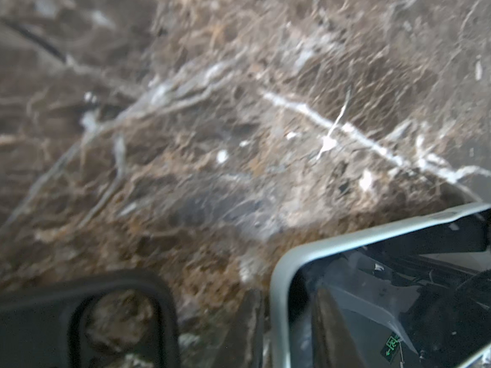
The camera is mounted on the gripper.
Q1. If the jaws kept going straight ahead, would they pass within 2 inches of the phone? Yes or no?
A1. no

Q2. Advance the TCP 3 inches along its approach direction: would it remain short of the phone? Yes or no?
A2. no

